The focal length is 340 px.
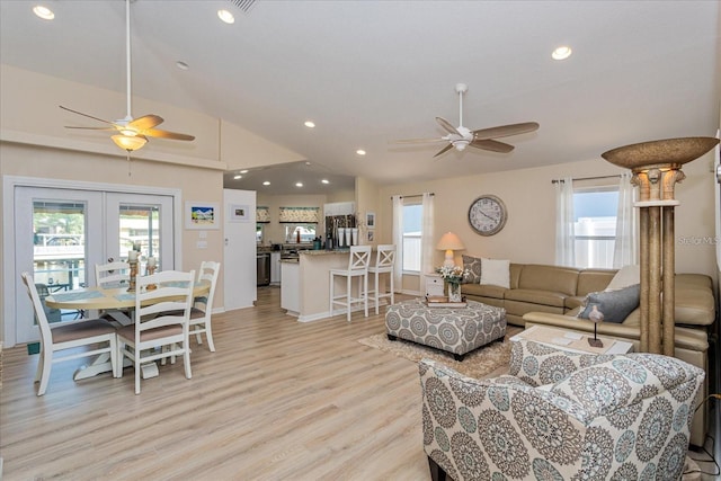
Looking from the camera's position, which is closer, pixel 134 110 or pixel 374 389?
pixel 374 389

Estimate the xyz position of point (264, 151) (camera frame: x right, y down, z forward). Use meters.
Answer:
(-1.76, -1.62, 6.18)

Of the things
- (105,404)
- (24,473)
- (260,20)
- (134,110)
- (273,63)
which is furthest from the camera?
(134,110)

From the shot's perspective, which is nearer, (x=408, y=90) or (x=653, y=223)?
(x=653, y=223)

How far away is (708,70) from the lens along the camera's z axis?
3020mm

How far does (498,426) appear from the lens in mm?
1365

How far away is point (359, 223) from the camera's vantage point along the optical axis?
751 centimetres

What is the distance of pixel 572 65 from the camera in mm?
3154

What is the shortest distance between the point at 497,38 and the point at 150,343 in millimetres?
3976

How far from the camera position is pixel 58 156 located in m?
4.35

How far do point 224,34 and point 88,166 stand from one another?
2.76 m

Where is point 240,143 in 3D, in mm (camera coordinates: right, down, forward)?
(-2101, -1697, 5934)

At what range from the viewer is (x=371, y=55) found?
3.43m

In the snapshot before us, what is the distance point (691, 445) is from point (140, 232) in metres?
6.27

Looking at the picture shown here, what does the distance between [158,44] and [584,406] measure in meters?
5.09

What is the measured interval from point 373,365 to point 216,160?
167 inches

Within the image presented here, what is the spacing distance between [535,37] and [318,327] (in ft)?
13.6

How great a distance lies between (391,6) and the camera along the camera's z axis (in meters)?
2.78

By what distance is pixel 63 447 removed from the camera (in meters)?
2.12

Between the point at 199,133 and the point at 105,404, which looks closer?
the point at 105,404

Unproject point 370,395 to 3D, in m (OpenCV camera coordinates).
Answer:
(0.08, 1.29, 2.80)

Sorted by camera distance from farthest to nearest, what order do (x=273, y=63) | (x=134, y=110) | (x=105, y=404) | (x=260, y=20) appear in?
(x=134, y=110), (x=273, y=63), (x=260, y=20), (x=105, y=404)

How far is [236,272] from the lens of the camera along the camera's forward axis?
603 centimetres
